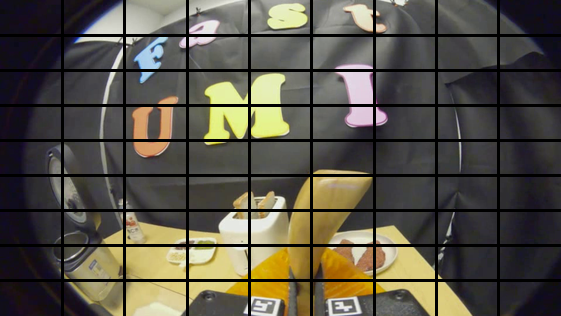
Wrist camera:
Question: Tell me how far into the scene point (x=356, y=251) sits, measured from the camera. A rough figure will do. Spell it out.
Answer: forty-one centimetres

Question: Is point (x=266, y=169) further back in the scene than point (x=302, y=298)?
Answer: yes

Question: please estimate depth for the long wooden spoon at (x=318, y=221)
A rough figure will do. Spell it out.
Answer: eight centimetres

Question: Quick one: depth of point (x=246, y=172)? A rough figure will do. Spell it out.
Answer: seventy-two centimetres

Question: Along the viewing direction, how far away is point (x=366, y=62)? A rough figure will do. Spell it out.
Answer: sixty-five centimetres

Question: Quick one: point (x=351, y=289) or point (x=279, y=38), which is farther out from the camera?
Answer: point (x=279, y=38)

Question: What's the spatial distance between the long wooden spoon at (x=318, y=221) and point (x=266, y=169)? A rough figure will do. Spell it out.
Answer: sixty-three centimetres

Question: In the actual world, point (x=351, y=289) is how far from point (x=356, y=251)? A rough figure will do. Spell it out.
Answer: forty-three centimetres

